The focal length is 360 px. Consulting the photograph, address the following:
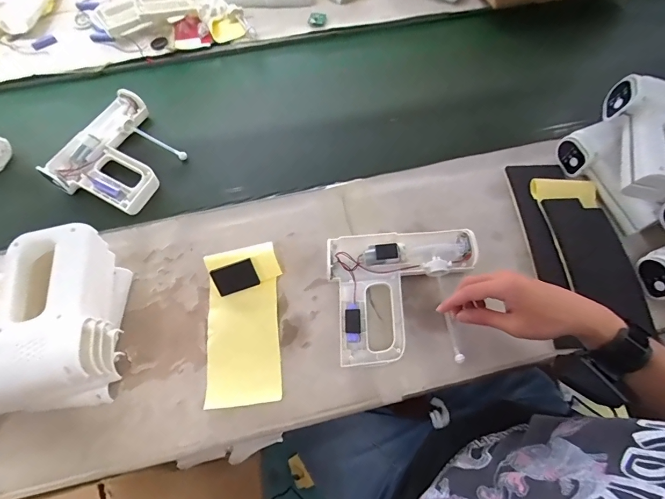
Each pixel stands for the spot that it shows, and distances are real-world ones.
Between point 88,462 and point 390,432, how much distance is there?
0.426m

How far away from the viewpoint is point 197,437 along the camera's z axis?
0.458 m

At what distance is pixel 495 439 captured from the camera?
18.56 inches

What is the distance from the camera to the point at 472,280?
17.25 inches

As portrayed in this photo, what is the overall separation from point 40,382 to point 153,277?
0.688 feet

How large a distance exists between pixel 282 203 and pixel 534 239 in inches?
15.70

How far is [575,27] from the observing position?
757 millimetres

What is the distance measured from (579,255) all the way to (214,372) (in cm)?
54.6

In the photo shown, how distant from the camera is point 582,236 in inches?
21.52

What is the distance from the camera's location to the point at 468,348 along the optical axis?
49.5cm

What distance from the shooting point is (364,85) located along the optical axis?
783mm

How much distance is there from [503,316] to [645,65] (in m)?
0.820

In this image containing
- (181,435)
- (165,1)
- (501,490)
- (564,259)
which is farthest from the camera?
(165,1)

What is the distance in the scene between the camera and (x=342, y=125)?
78.2 cm

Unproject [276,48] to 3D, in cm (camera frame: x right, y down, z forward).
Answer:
(-12.0, -43.0, 78.1)

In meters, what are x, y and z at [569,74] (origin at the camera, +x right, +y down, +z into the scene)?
(0.533, -0.394, 0.821)

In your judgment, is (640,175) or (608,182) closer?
(640,175)

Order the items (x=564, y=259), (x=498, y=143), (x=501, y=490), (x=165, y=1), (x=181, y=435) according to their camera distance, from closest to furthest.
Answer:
(x=501, y=490) → (x=181, y=435) → (x=564, y=259) → (x=498, y=143) → (x=165, y=1)

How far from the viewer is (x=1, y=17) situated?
773mm

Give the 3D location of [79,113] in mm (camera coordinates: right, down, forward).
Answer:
(-545, -292, 786)

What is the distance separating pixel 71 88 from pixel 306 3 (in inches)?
21.81

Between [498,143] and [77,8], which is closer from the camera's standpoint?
[498,143]

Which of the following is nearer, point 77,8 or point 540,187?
point 540,187
